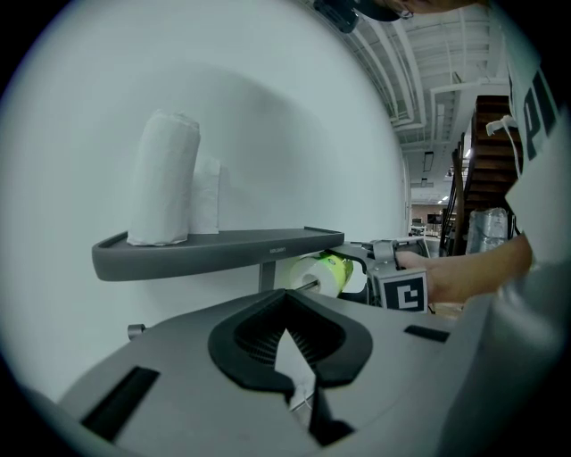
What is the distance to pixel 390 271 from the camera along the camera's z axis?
13.2cm

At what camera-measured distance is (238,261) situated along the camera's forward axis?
100mm

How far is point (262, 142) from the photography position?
0.203 metres

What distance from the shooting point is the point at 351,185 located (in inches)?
16.00

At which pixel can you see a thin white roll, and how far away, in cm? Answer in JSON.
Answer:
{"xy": [162, 179], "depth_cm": 7.5}

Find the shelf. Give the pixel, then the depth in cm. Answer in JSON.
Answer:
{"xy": [215, 245], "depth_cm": 8.9}

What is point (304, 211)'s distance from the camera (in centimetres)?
28.0

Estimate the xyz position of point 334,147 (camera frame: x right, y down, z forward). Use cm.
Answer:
(13.9, -22.7, 33.6)

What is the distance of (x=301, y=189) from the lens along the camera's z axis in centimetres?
26.8

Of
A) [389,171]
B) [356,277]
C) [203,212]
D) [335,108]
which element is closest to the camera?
[203,212]

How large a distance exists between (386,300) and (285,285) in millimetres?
189

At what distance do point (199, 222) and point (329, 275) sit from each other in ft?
0.631

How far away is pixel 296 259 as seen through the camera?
0.913 ft

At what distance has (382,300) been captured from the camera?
12.2 centimetres

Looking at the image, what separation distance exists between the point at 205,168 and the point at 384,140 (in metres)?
1.174

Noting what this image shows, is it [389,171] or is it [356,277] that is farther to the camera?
[389,171]

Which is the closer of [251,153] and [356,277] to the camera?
[251,153]

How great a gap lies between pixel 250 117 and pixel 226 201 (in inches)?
5.86

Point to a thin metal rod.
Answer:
[303,287]

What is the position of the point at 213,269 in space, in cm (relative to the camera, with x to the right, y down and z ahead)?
(-5.1, 3.0, 8.9)
